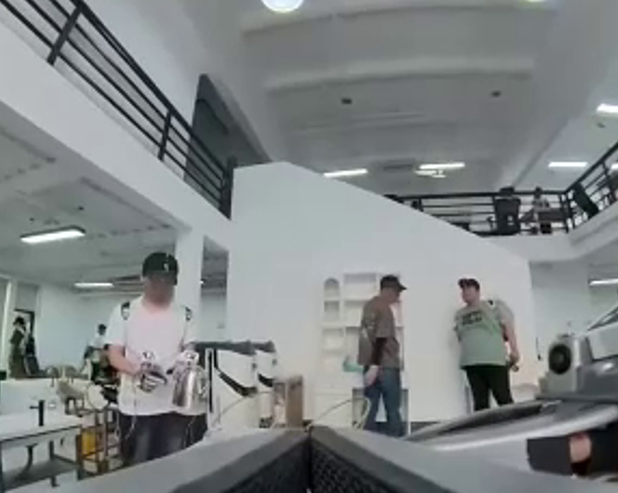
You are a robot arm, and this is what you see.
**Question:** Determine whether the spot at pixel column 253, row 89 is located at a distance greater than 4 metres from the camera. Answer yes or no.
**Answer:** Yes.

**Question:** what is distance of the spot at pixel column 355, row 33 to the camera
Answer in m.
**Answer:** 4.88 metres.

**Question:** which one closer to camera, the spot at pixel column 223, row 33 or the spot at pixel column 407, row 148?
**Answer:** The spot at pixel column 223, row 33.

